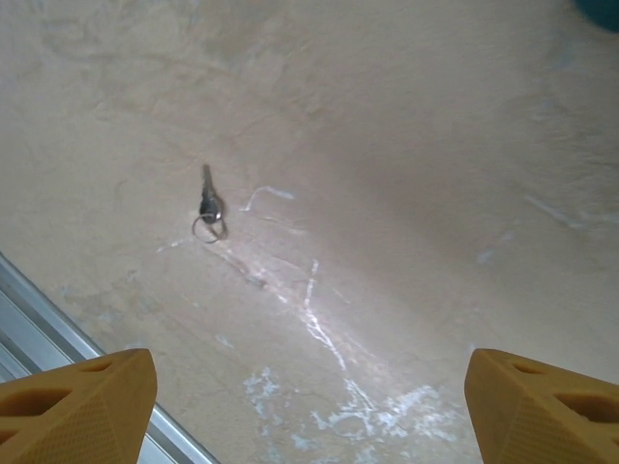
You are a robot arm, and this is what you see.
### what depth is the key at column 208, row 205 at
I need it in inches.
7.9 inches

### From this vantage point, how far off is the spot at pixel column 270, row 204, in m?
0.191 meters

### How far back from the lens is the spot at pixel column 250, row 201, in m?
0.193 meters

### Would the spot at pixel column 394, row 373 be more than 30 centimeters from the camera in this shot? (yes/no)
No

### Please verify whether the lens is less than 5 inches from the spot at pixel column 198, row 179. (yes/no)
No

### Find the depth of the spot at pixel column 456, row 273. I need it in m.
0.172 meters

